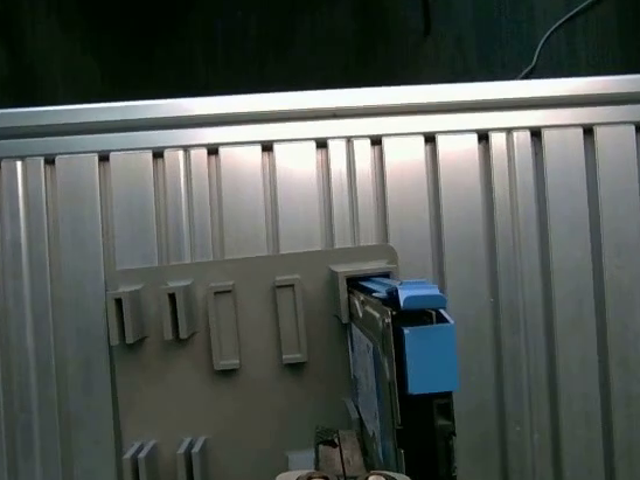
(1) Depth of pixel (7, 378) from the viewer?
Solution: 322 millimeters.
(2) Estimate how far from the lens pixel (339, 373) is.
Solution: 326 millimeters.
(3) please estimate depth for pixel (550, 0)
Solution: 1239 millimeters.
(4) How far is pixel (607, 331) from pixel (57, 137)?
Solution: 429 millimeters.
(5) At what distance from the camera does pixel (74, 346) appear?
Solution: 325 millimeters.
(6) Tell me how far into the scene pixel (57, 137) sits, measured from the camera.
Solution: 331 millimeters.
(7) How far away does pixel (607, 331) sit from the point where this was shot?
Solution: 344 millimeters.
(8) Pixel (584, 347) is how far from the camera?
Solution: 343 millimeters.
